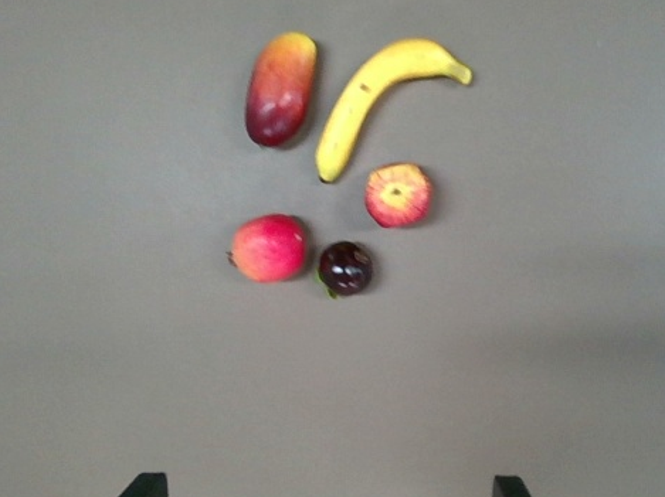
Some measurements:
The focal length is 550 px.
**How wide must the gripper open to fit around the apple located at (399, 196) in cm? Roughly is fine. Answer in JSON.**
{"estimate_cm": 7}

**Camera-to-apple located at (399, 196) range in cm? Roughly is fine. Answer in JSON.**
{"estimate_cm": 55}

